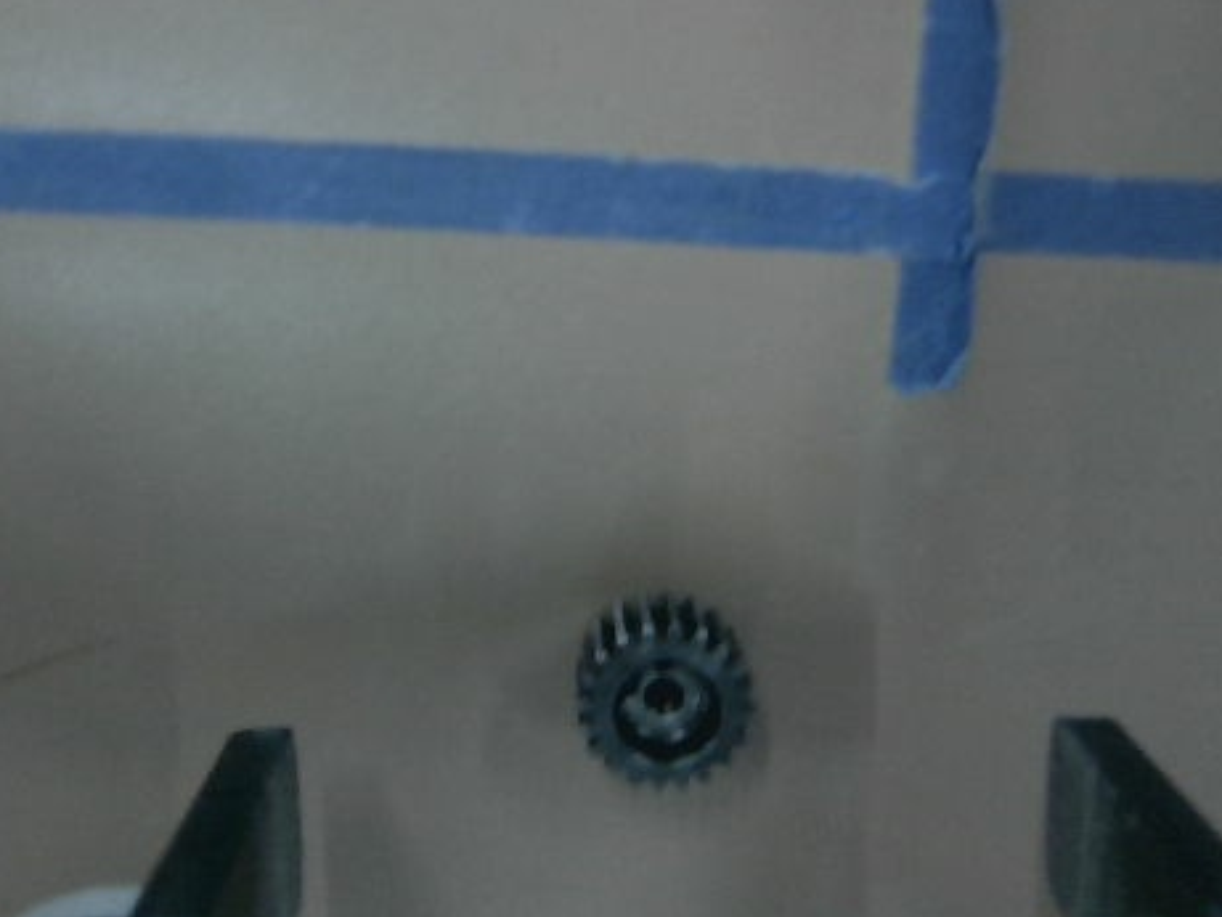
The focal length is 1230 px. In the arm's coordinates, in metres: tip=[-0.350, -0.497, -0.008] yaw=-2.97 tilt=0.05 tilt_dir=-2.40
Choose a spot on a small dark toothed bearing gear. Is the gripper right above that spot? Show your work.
Small dark toothed bearing gear: at (661, 693)
Going straight down, the gripper lands at: (664, 750)
Error right in the image ≈ 0.000 m
Error up in the image ≈ 0.009 m
Image right, in the arm's axes = (cos(yaw), sin(yaw)) = (cos(-2.97), sin(-2.97)) = (-0.985, -0.171)
Image up, in the arm's axes = (-sin(yaw), cos(yaw)) = (0.171, -0.985)
Move = error right · image right + error up · image up = 0.000 · (-0.985, -0.171) + 0.009 · (0.171, -0.985) = (0.002, -0.009) m
Goal = tip + move = (-0.350, -0.497) + (0.002, -0.009) = (-0.348, -0.506) m
Length of the move = √(0.002² + (-0.009)²) = 0.009 m
Lined up (within 0.02 m)? 0.009 < 0.02, so yes
